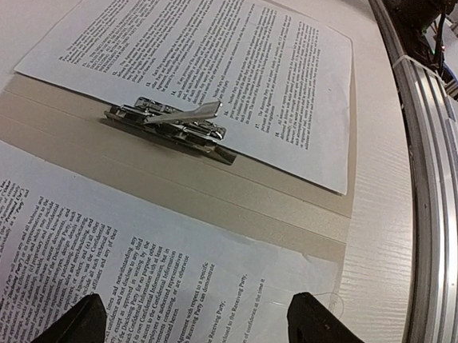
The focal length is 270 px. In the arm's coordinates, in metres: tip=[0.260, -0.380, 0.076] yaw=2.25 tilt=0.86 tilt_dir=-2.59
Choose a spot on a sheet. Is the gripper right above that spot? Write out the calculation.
Sheet: pixel (183, 46)
Going straight down, the gripper lands at: (180, 301)
Error right in the image ≈ -0.004 m
Error up in the image ≈ 0.202 m
Image right, in the arm's axes = (cos(yaw), sin(yaw)) = (cos(2.25), sin(2.25)) = (-0.628, 0.778)
Image up, in the arm's axes = (-sin(yaw), cos(yaw)) = (-0.778, -0.628)
Move = error right × image right + error up × image up = -0.004 × (-0.628, 0.778) + 0.202 × (-0.778, -0.628) = (-0.155, -0.130) m
New position = tip + move = (0.260, -0.380) + (-0.155, -0.130) = (0.105, -0.510) m
Length of the move = √((-0.155)² + (-0.130)²) = 0.202 m
Lined up (within 0.02 m)? 0.202 ≥ 0.02, so no
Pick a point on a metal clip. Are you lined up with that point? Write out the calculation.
Metal clip: pixel (186, 129)
Going straight down, the gripper lands at: (180, 301)
Error right in the image ≈ 0.001 m
Error up in the image ≈ 0.115 m
Image right, in the arm's axes = (cos(yaw), sin(yaw)) = (cos(2.25), sin(2.25)) = (-0.628, 0.778)
Image up, in the arm's axes = (-sin(yaw), cos(yaw)) = (-0.778, -0.628)
Move = error right × image right + error up × image up = 0.001 × (-0.628, 0.778) + 0.115 × (-0.778, -0.628) = (-0.090, -0.071) m
New position = tip + move = (0.260, -0.380) + (-0.090, -0.071) = (0.170, -0.451) m
Length of the move = √((-0.090)² + (-0.071)²) = 0.115 m
Lined up (within 0.02 m)? 0.115 ≥ 0.02, so no
